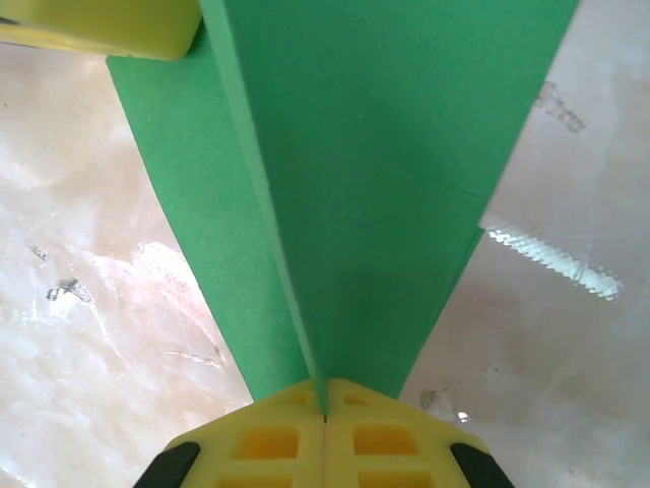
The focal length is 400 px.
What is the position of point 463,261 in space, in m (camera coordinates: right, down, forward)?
(0.031, 0.003, 0.089)

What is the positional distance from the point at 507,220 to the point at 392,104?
35 mm

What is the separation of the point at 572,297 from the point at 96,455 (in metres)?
0.140

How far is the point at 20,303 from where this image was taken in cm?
11.7

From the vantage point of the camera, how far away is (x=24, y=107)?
0.105 m

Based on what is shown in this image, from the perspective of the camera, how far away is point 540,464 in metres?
0.095

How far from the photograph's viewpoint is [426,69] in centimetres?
8.2

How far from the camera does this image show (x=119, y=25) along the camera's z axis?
6.4 centimetres

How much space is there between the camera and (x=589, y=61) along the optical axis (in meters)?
0.078

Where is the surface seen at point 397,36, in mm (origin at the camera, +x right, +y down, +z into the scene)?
(15, -43, 81)

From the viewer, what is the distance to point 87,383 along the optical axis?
0.118m

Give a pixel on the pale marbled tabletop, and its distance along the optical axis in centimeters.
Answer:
(92,337), 11.4 centimeters

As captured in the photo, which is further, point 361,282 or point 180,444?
point 361,282

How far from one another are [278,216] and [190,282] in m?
0.031

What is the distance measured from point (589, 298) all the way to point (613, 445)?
0.117ft

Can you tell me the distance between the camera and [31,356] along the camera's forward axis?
0.394 ft

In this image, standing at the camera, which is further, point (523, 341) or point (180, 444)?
point (523, 341)
